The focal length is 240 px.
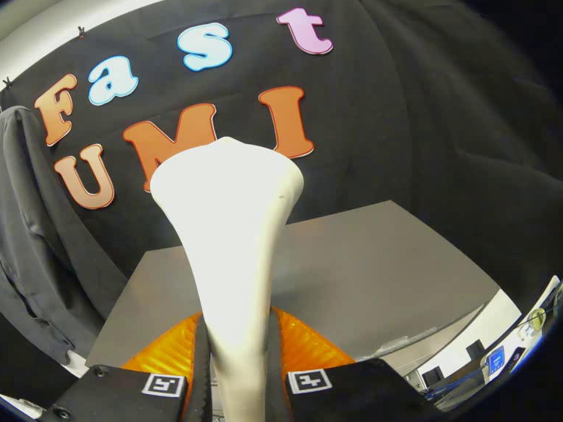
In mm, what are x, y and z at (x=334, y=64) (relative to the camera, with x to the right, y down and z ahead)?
(267, -714, 809)

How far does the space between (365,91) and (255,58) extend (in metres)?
0.498

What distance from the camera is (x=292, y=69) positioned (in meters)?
0.804

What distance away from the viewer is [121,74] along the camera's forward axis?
650mm

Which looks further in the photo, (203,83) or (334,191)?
(334,191)

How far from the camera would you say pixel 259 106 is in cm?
86.2

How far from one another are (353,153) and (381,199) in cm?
31.0

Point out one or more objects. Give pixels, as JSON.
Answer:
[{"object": "steamer", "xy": [230, 235]}, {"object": "grey table", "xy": [348, 272]}]

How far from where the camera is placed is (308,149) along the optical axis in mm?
978

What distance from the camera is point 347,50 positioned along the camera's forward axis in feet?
2.541

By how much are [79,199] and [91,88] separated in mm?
674

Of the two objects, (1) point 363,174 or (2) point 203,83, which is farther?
(1) point 363,174

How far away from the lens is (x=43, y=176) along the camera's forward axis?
21.0 centimetres

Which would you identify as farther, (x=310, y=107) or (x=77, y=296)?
(x=310, y=107)

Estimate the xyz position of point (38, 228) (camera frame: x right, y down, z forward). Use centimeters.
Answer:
(-34.0, 3.1, 19.7)

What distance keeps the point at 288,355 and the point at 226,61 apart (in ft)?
3.361

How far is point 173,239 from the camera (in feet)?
3.536

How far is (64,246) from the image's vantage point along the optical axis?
0.790 feet
